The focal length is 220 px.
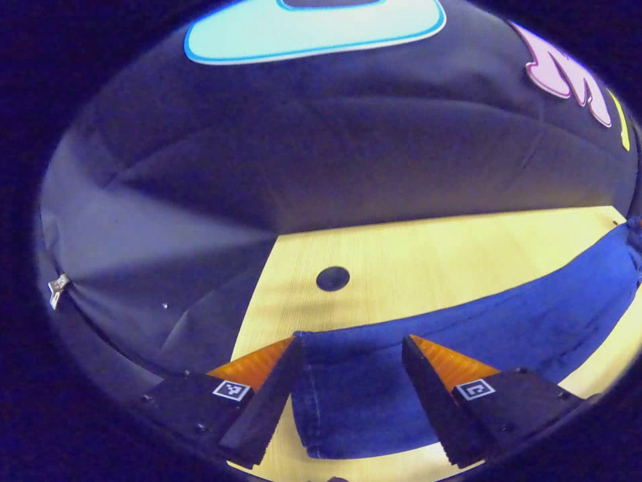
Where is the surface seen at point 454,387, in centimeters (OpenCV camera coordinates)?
(5.5, 7.5, 5.9)

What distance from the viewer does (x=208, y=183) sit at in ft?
0.98

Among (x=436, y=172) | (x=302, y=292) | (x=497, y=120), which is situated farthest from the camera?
(x=302, y=292)

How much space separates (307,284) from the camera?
1.146ft

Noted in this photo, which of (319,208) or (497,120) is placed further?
(319,208)

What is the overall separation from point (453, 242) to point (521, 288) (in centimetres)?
16.1

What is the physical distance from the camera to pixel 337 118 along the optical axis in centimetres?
20.9

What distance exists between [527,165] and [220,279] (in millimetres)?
641

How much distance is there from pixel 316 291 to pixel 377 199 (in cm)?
19.5

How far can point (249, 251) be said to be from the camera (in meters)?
0.43

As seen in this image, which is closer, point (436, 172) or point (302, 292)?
point (436, 172)

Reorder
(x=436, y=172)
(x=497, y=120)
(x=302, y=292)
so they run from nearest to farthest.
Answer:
(x=497, y=120) < (x=436, y=172) < (x=302, y=292)

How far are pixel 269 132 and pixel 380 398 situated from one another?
37.7 cm

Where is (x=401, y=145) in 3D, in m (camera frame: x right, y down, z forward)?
(0.098, -0.140, 0.235)

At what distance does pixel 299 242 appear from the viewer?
44.1 centimetres

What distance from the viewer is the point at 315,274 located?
363 millimetres

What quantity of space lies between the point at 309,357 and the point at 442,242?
0.31 m

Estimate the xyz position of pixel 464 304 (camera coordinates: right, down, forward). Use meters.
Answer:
(0.197, 0.103, 0.237)

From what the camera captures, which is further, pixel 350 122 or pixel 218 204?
pixel 218 204

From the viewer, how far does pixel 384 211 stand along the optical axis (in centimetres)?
36.1

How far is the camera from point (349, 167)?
27.7 centimetres

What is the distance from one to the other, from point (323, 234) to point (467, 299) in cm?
30.5

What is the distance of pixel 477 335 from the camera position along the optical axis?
0.19m
